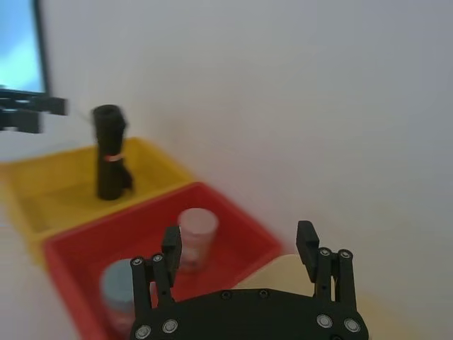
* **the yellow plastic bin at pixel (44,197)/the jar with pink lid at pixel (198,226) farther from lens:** the yellow plastic bin
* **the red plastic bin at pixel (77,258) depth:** 33.7 centimeters
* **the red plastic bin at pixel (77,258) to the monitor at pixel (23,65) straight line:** 74.5 centimeters
